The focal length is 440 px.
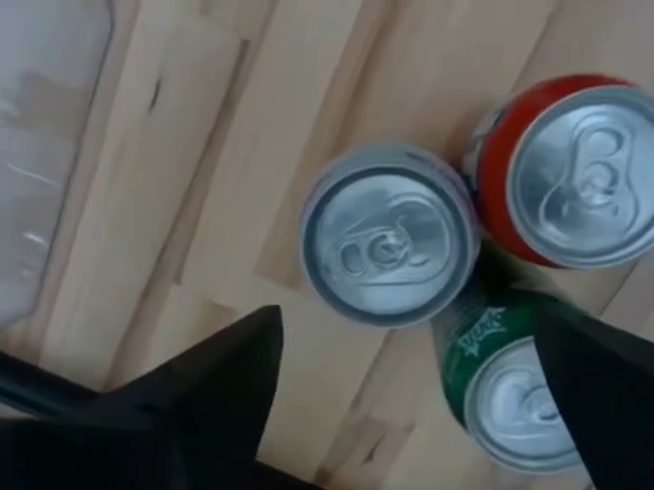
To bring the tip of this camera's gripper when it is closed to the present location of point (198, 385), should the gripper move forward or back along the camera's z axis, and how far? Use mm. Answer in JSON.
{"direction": "back", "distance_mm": 41}

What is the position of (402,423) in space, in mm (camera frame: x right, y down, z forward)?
(51, 119, 289)

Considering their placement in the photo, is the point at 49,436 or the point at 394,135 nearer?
the point at 49,436

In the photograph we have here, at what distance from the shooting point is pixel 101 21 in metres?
0.26

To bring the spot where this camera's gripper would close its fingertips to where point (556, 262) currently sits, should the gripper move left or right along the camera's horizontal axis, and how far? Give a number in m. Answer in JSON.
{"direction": "right", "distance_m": 0.052}

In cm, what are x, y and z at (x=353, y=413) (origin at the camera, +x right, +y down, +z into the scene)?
(1.8, 11.2, 29.2)

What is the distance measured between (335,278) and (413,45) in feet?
0.52

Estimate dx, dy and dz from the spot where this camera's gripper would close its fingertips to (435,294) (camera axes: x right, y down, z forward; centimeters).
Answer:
(1.5, -0.5, 2.8)

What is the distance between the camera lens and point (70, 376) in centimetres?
31.6

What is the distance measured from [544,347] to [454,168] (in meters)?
0.17

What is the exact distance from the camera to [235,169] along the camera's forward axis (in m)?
0.27

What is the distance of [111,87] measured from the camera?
26.5 centimetres

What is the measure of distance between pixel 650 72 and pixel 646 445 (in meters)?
0.23

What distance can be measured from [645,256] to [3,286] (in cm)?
40.3

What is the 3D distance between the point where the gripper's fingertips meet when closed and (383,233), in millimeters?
34

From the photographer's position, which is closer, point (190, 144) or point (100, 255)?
point (190, 144)

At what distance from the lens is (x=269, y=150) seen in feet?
0.85

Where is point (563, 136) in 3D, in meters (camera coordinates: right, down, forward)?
(0.069, -0.032, 0.124)

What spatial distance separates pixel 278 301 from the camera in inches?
11.04

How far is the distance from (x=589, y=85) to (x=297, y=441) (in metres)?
0.27

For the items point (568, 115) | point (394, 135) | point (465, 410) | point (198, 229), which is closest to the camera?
point (568, 115)

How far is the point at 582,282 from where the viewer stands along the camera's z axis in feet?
0.82

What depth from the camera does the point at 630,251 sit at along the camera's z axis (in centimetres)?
12.8

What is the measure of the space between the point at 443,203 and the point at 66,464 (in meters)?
0.11

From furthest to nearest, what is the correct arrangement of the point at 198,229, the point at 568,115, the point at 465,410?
1. the point at 198,229
2. the point at 465,410
3. the point at 568,115

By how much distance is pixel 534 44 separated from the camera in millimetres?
225

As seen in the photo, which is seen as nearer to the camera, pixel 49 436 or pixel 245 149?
pixel 49 436
